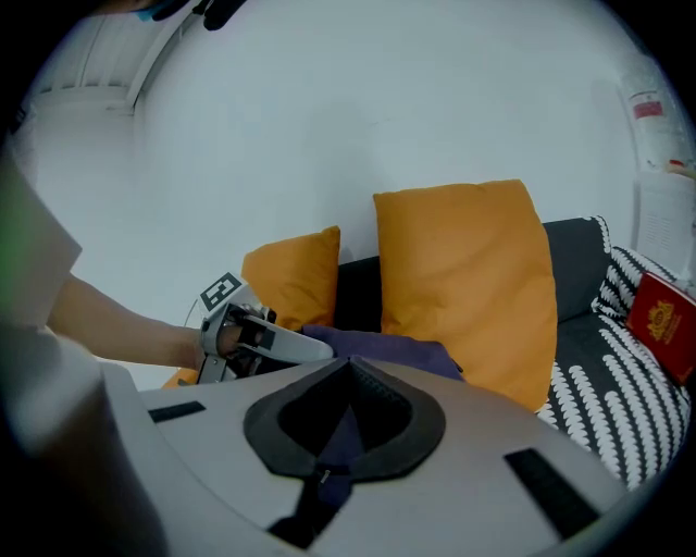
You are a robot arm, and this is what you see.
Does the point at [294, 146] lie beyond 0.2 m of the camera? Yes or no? Yes
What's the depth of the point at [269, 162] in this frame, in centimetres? 45.5 cm
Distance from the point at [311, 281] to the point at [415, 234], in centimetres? 25.6 cm
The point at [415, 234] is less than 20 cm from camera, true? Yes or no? No
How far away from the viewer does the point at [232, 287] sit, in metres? 0.180 m
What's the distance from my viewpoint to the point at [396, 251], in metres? 0.333 m
